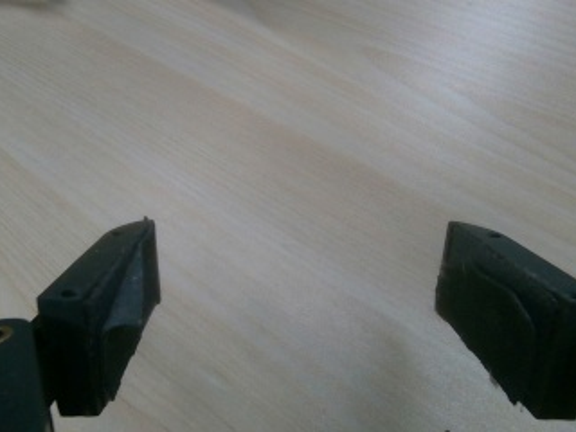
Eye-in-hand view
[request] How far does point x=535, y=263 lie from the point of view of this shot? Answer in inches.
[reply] The camera is 3.1 in from point x=535, y=263.
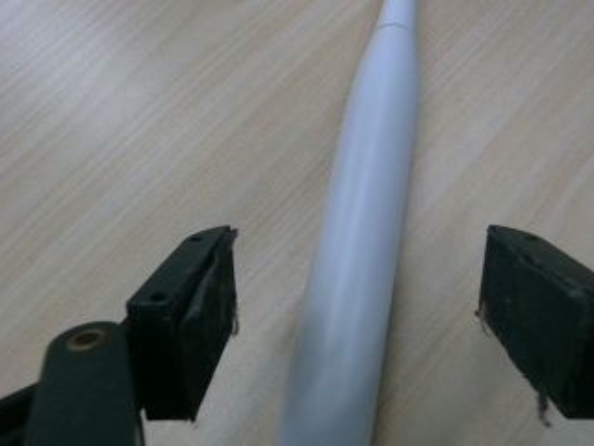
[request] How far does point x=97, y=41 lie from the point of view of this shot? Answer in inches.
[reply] The camera is 8.1 in from point x=97, y=41.
